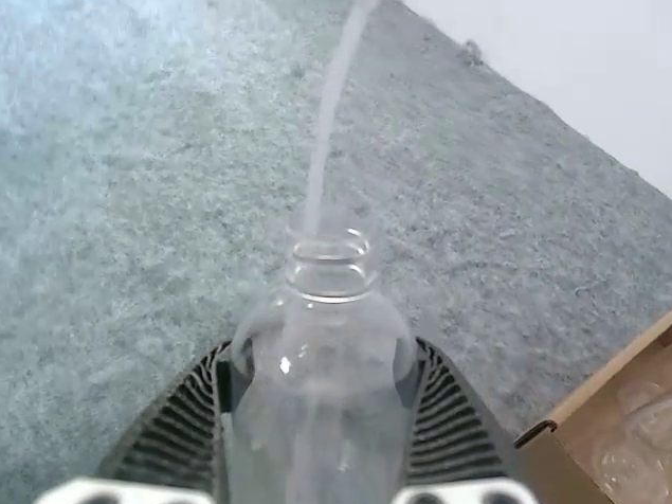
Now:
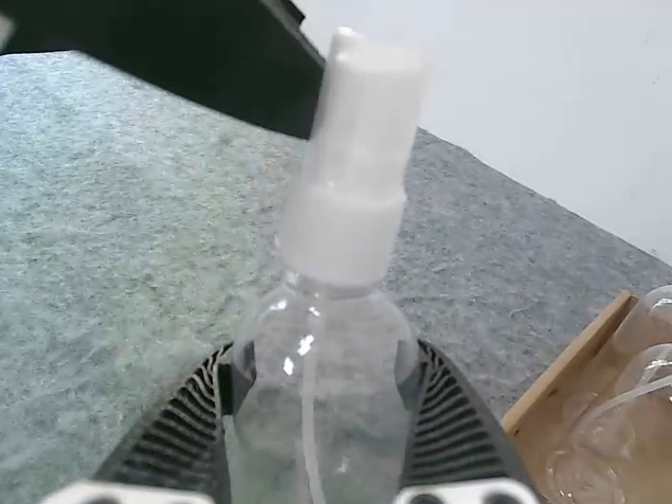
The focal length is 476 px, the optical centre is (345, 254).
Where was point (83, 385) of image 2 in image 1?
[158, 313]
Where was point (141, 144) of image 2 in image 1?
[214, 69]
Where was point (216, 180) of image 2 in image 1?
[287, 116]
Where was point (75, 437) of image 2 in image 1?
[151, 361]
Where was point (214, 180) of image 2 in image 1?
[285, 115]
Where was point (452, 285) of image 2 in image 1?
[518, 253]
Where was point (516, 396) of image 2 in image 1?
[570, 374]
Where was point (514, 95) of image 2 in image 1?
[613, 50]
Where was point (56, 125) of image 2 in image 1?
[132, 39]
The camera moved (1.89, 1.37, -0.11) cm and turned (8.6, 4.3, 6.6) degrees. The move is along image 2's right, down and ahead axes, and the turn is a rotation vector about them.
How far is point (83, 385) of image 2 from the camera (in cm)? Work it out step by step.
Match in image 1: (158, 313)
Lens distortion: small
Corrected for the turn = (158, 313) rotated by (-8.6, -4.3, -6.6) degrees = (121, 416)
Disparity in x = 121 − 83 = 38 px
Pixels from centre = 121 − 345 = -224 px
Depth = (focal length × move right − pixels from centre × move ahead) ÷ disparity = (476 × 1.89 − (-224) × (-0.11)) ÷ 38 = (899.64 − 24.64) ÷ 38 = 875 ÷ 38 = 23.0 cm
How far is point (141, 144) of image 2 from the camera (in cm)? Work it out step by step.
Match in image 1: (214, 69)
Lens distortion: small
Corrected for the turn = (214, 69) rotated by (-8.6, -4.3, -6.6) degrees = (165, 161)
Disparity in x = 165 − 141 = 24 px
Pixels from centre = 165 − 345 = -180 px
Depth = (focal length × move right − pixels from centre × move ahead) ÷ disparity = (476 × 1.89 − (-180) × (-0.11)) ÷ 24 = (899.64 − 19.8) ÷ 24 = 879.84 ÷ 24 = 36.7 cm
